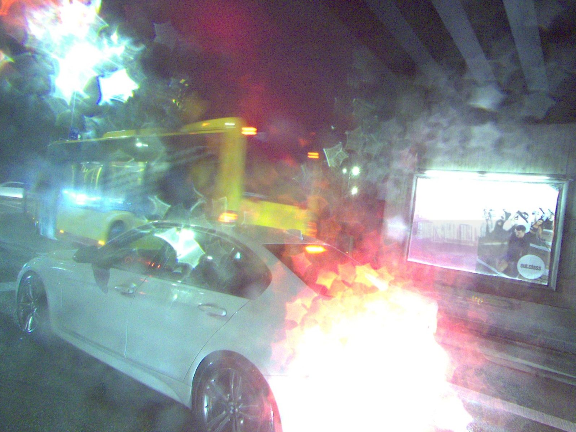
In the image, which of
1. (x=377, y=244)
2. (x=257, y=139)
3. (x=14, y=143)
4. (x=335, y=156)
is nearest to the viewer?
(x=257, y=139)

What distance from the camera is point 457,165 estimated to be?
10.2 metres

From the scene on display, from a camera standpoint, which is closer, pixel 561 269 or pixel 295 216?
pixel 295 216

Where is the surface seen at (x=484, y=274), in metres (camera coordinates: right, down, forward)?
(5.38, 1.55, 9.44)

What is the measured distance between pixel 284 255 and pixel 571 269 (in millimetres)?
9278

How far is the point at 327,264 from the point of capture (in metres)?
2.99

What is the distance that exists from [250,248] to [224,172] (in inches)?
147

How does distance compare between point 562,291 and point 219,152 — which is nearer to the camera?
point 219,152

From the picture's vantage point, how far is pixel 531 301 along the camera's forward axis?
892cm

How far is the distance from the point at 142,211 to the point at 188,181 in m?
1.68

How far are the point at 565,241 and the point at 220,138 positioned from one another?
28.7 feet

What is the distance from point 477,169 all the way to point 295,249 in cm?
897

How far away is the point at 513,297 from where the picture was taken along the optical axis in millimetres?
9125

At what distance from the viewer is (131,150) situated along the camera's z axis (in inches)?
300

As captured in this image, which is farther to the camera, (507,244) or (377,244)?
(377,244)

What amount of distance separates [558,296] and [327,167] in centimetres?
684

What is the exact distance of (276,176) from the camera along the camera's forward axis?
20.6 feet

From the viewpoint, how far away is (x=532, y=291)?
8.94 meters

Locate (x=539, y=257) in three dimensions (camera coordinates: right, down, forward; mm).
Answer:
(6523, 1043, 8835)

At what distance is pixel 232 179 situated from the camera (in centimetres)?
576

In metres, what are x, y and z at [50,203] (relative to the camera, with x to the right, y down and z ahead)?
(-6.62, -0.33, 10.32)

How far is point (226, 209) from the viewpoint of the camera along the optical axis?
19.0 feet

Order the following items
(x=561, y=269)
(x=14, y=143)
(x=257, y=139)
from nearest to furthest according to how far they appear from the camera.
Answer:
(x=257, y=139), (x=561, y=269), (x=14, y=143)
